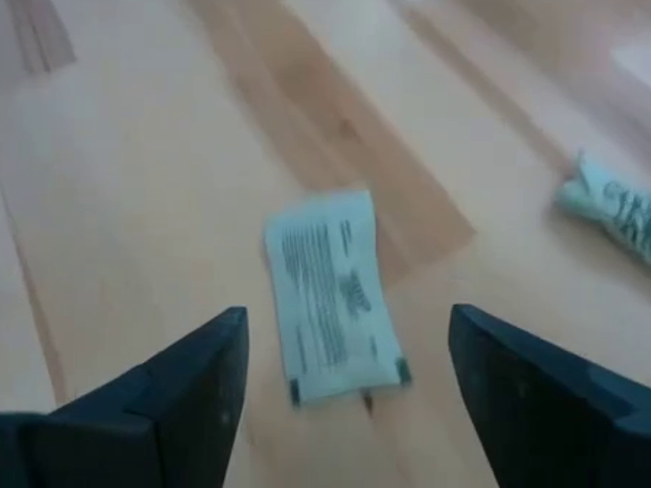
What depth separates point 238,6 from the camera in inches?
8.20

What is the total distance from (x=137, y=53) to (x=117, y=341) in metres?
0.13

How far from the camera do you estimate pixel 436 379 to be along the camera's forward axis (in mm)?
129

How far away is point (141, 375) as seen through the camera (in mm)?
71

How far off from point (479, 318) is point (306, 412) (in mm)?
56

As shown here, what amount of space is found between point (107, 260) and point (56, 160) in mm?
51

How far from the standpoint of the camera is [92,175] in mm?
169

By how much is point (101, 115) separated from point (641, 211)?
0.19 meters

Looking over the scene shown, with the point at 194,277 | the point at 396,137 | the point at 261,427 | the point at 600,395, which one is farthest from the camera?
the point at 396,137

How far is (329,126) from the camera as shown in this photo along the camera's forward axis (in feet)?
0.57

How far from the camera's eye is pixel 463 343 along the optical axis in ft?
0.32

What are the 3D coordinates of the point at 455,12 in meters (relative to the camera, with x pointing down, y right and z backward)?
(-0.097, 0.054, -0.197)

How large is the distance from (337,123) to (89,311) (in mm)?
106

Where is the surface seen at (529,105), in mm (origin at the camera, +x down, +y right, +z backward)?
(-50, 73, -172)

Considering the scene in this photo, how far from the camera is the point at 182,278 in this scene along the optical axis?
14.8 cm

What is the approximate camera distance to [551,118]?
0.552 feet

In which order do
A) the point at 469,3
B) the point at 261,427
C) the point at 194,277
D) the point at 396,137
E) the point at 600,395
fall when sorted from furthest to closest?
the point at 469,3, the point at 396,137, the point at 194,277, the point at 261,427, the point at 600,395

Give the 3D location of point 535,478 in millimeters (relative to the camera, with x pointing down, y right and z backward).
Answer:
(37, 33, -75)

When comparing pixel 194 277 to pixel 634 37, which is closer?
pixel 194 277

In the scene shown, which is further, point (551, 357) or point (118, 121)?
point (118, 121)

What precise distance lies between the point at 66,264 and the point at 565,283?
15.6cm

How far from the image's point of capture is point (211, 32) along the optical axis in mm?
201

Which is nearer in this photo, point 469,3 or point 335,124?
point 335,124
